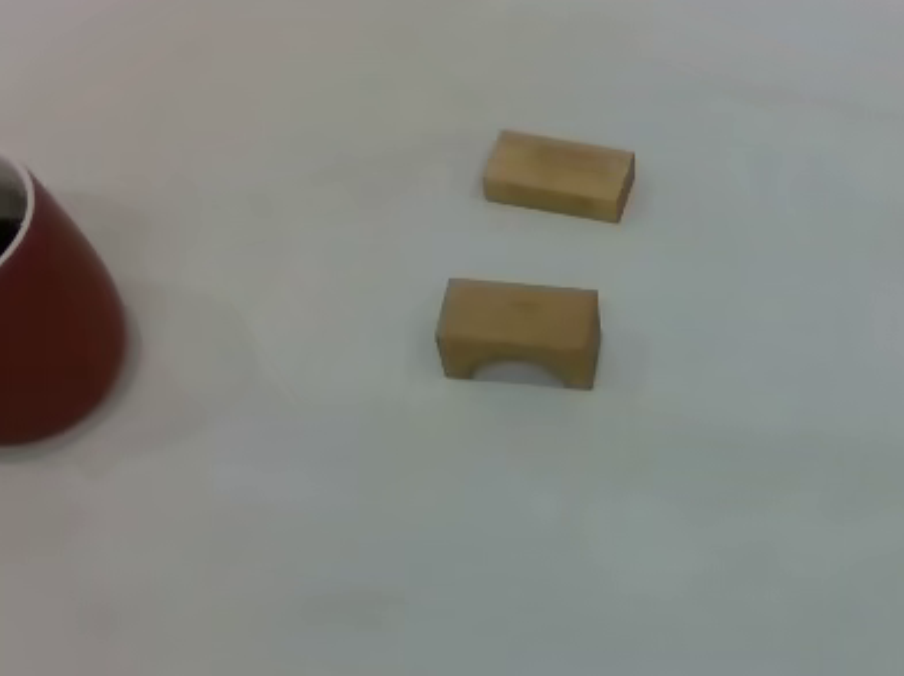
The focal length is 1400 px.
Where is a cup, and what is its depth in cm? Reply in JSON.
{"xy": [8, 295], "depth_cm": 50.8}
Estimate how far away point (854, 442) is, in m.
0.58
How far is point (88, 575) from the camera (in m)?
0.55
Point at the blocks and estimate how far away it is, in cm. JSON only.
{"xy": [518, 329], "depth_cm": 56.2}
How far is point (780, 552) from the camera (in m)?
0.56
